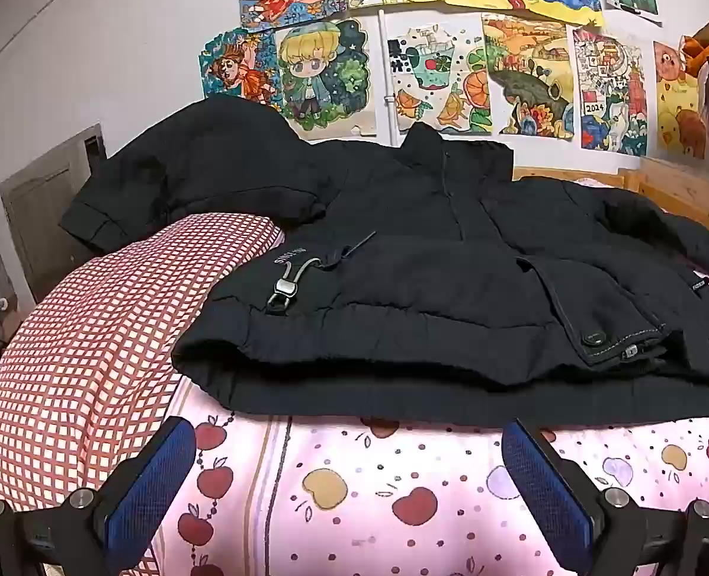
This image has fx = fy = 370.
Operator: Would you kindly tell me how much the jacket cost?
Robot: Sorry, the photo can't show its price.
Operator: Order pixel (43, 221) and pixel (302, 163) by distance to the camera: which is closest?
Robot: pixel (302, 163)
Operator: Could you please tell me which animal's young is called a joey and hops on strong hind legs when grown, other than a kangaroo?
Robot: A wallaby.
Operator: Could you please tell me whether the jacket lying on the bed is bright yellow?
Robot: No, it's black.
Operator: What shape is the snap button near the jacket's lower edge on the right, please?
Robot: It's round.
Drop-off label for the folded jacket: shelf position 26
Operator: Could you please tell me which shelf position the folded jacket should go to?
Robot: Shelf position 26.
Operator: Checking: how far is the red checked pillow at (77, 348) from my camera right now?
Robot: 0.211 metres
